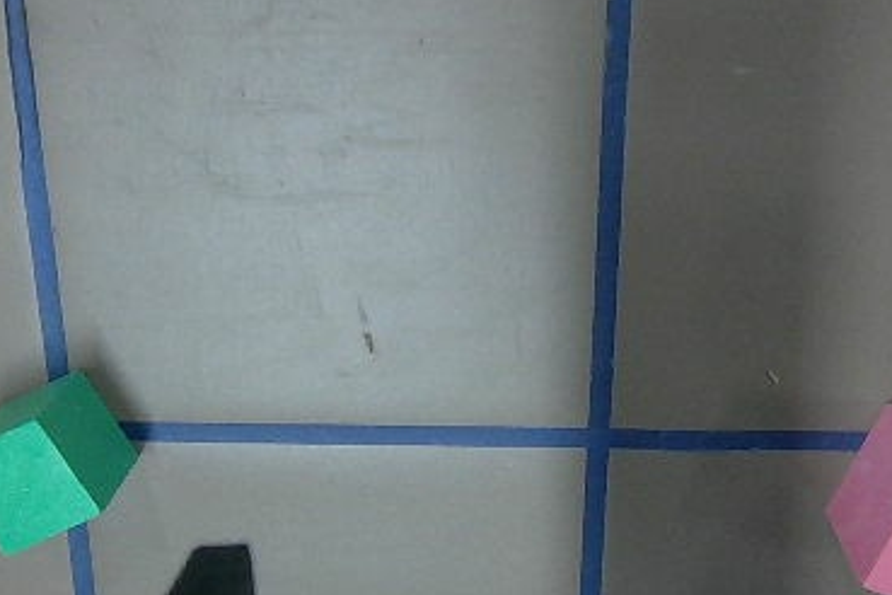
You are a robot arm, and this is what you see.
Do we move right or left to line up with the green cube? Reply in plain English.
Pretty sure it's left.
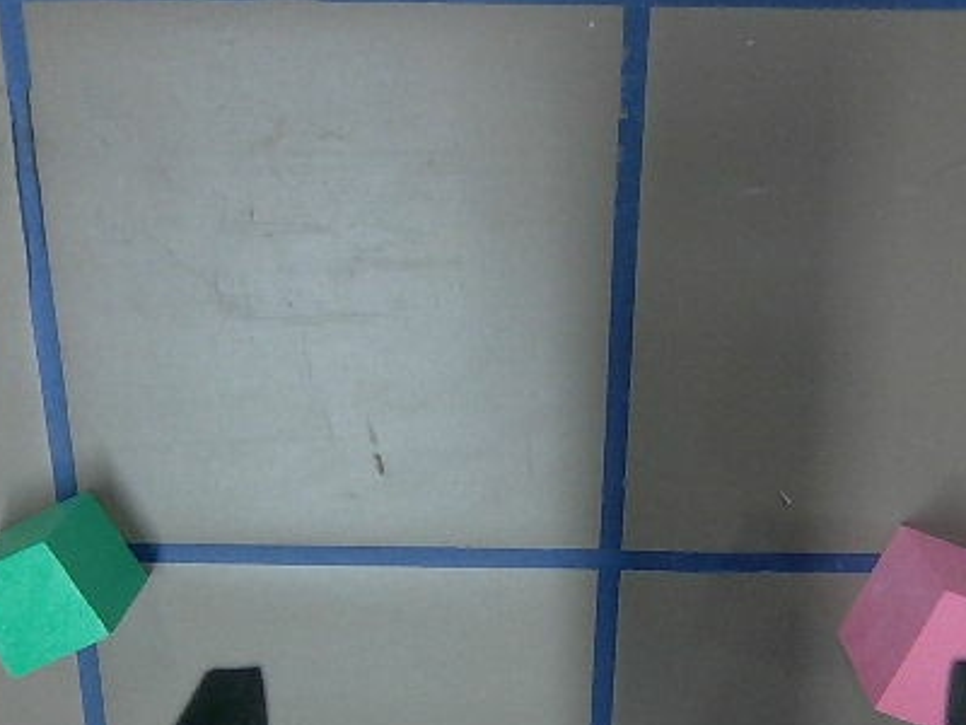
Do we move right or left to line up with the pink cube at (x=943, y=605)? Reply in plain English.
Pretty sure it's right.
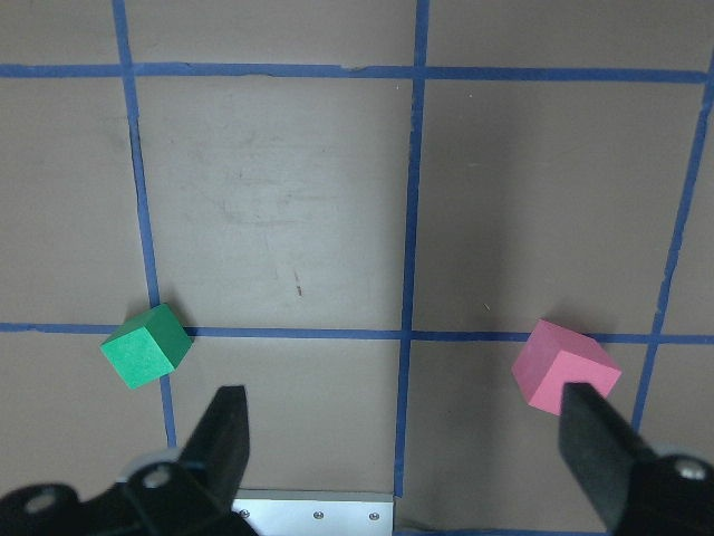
Do we move right or left to line up with the pink cube at (x=559, y=356)? Reply in plain English.
Pretty sure it's right.
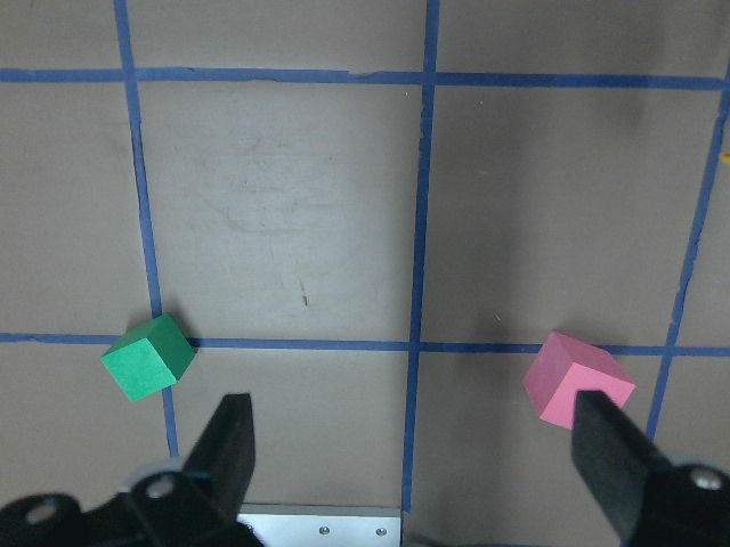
Do we move right or left to line up with the green cube at (x=148, y=359)? Reply in plain English.
Pretty sure it's left.
